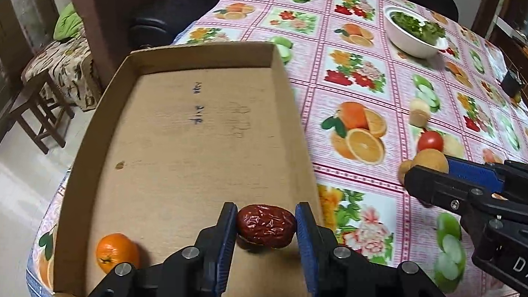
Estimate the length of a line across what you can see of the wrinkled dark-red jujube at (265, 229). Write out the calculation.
Real size ≈ 2.1 cm
Opposite edges: (263, 246), (269, 205)
Size in pixels = √((269 - 263)² + (246 - 205)²) = 41 px
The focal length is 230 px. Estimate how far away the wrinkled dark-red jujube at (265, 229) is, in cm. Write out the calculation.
Depth = focal length · real size / size in pixels = 230 · 2.1 / 41 = 11.8 cm
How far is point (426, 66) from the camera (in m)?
0.33
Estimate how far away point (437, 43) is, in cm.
32.8
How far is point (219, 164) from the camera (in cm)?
20.7
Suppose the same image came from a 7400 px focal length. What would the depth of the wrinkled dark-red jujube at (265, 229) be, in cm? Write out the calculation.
Depth = focal length · real size / size in pixels = 7400 · 2.1 / 41 = 379.0 cm
